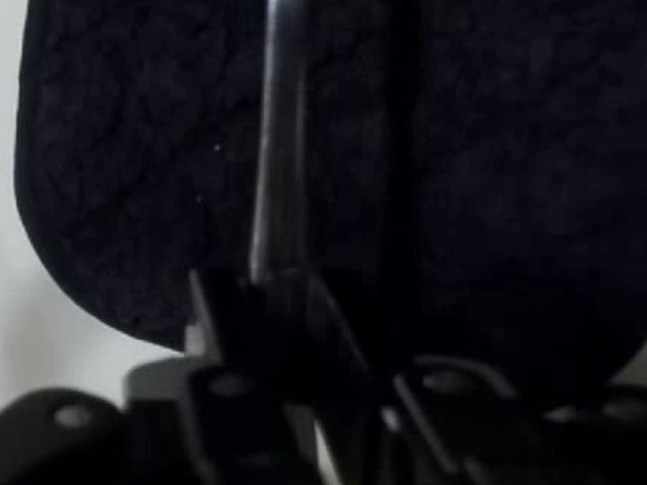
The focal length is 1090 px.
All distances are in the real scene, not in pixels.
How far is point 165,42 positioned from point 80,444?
0.129m

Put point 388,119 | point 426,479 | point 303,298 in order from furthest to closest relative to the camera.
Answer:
1. point 388,119
2. point 303,298
3. point 426,479

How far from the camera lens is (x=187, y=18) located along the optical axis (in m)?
0.224

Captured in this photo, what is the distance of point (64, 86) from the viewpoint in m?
0.224

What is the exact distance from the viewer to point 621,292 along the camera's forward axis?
0.264 m

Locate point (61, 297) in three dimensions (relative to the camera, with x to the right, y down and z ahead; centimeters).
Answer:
(-6.0, 1.3, 24.3)

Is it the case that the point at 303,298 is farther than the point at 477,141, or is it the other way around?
the point at 477,141

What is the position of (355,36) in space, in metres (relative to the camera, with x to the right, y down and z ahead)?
(0.006, -0.043, 0.233)

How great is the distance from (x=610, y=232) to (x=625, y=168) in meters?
0.015

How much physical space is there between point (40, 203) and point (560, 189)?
11.3cm

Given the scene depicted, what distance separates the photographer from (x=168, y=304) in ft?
0.786

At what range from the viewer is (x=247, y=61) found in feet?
0.753

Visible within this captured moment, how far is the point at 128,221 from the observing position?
0.234 meters

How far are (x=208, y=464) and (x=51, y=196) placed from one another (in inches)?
5.27

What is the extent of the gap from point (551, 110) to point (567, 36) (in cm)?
1.6

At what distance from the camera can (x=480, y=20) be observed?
0.780 ft

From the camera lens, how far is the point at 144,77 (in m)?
0.226

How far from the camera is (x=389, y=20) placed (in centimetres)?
23.3

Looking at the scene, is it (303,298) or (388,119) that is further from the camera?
(388,119)

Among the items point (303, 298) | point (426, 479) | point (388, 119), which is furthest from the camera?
point (388, 119)

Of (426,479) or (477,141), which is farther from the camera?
(477,141)

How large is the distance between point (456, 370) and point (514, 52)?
119 mm

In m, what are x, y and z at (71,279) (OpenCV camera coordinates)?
(-0.055, 0.008, 0.236)
